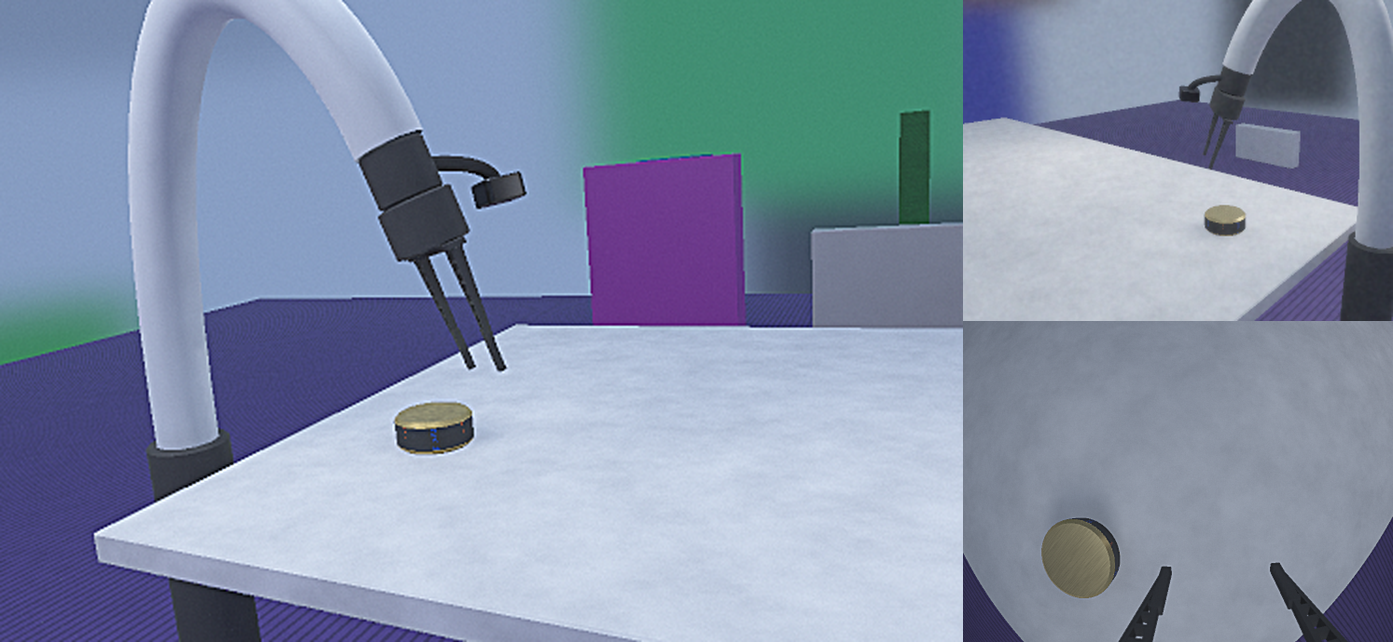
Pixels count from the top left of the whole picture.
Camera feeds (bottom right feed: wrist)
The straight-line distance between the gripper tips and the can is 142 mm.
